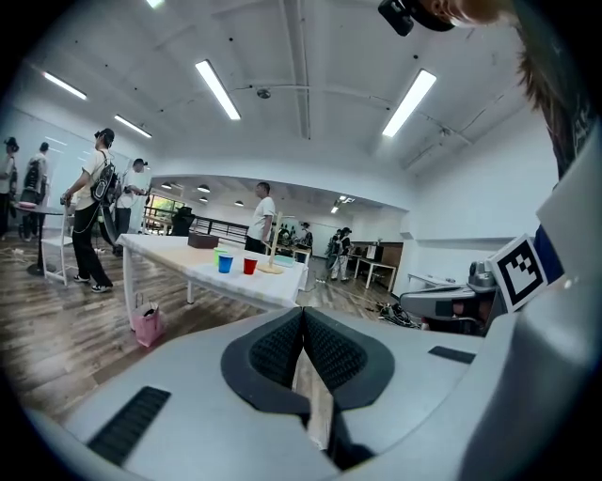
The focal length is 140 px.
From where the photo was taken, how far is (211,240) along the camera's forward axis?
109.7cm

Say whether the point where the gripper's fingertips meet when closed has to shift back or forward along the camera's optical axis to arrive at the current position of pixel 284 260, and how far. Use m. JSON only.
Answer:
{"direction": "forward", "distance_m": 1.143}

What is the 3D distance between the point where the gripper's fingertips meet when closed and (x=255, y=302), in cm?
51.0

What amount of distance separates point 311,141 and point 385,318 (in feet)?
14.673

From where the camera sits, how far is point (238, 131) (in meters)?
3.516

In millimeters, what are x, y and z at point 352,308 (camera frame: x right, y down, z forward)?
(1011, 1348, 2488)

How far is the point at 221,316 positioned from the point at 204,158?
15.046ft

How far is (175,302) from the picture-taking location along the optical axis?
142.2cm

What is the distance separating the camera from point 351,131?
114.47 inches

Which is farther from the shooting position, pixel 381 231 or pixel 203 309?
pixel 381 231

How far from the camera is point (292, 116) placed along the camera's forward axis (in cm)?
285.6

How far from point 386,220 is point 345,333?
216.88 inches

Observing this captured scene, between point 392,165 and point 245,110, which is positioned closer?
point 245,110

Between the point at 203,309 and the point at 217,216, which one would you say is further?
the point at 217,216

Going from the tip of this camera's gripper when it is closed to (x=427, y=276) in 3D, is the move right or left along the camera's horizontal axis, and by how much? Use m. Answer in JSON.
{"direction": "right", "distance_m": 2.473}

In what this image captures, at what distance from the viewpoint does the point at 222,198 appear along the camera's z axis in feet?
17.916

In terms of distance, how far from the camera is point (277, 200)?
5.967 metres

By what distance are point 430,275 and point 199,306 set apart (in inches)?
155.94

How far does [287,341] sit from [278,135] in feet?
14.886

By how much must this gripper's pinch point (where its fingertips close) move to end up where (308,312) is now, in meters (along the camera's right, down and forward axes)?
(-0.002, 0.000, -0.013)

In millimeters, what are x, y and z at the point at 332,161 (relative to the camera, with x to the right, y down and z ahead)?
(867, -2042, 3436)

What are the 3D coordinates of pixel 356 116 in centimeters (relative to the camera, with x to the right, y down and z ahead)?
(123.6, -262.4, 239.6)

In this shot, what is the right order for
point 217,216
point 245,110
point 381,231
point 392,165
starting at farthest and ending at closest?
point 217,216, point 381,231, point 392,165, point 245,110

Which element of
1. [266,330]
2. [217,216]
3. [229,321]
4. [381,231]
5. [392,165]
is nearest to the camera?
[266,330]

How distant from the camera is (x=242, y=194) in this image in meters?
5.465

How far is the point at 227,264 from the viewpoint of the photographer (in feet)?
2.238

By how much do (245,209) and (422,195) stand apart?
5956 mm
